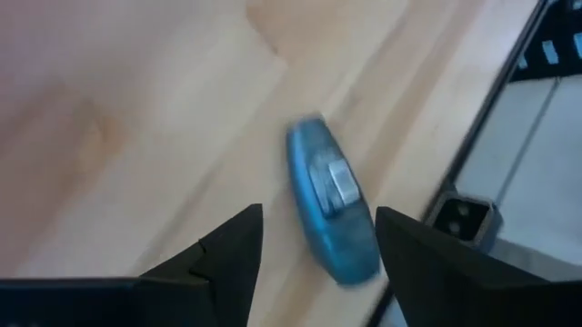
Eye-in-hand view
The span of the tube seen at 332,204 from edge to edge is 4.1 centimeters.
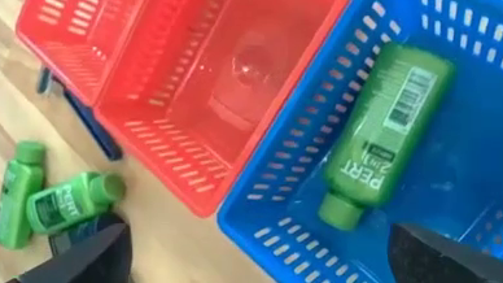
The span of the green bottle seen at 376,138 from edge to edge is 3.4 centimeters.
